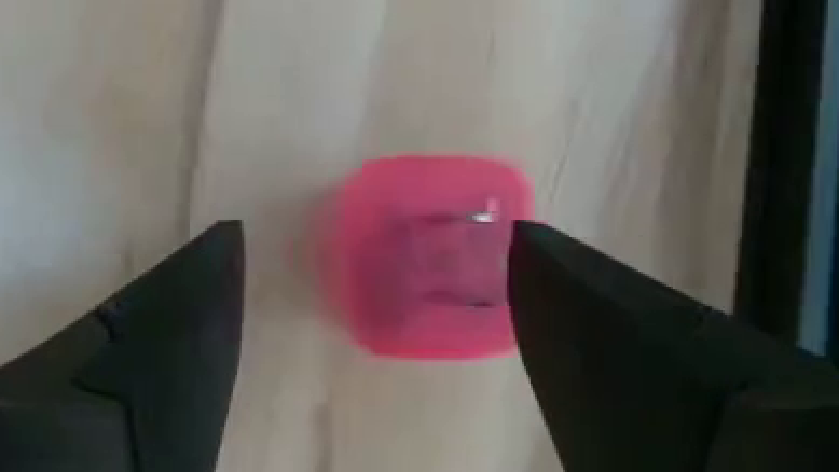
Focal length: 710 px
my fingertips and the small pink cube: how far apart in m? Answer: 0.033 m
